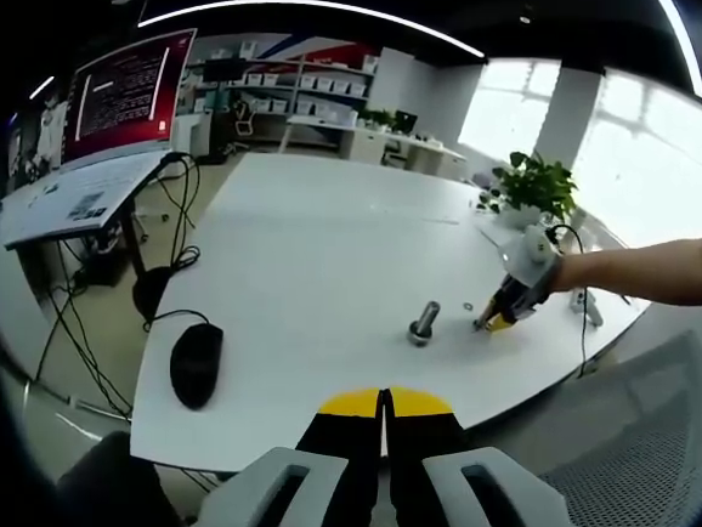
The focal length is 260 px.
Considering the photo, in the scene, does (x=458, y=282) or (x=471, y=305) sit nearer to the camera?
(x=471, y=305)

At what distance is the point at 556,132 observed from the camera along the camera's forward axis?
2.051 meters

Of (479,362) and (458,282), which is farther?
(458,282)

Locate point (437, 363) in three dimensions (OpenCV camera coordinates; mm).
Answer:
(120, 141, 328)

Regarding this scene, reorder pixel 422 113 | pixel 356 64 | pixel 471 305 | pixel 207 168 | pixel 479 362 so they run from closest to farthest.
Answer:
pixel 479 362 → pixel 471 305 → pixel 207 168 → pixel 356 64 → pixel 422 113

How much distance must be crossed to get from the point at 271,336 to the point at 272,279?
0.119 meters

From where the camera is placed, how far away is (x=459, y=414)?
26.2 centimetres

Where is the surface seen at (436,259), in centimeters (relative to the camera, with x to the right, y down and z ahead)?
(19.6, -1.1, 56.9)

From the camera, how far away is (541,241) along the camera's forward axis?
0.254m

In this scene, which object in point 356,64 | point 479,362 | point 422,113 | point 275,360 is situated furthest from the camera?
point 422,113

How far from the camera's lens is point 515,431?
9.40 inches

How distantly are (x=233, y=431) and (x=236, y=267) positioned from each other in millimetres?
282

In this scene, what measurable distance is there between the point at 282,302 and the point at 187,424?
0.227m

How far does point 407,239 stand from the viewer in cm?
62.0

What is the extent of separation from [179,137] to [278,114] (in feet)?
8.467

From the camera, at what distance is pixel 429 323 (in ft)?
1.119

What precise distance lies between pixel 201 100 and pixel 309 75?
219.6 cm

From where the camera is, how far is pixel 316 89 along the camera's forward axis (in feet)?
14.254

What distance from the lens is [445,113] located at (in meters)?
4.425

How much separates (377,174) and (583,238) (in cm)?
118.6

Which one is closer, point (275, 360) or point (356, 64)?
point (275, 360)

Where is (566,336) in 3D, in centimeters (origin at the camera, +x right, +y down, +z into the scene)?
(48.3, 16.4, 41.1)

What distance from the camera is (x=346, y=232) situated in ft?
1.945
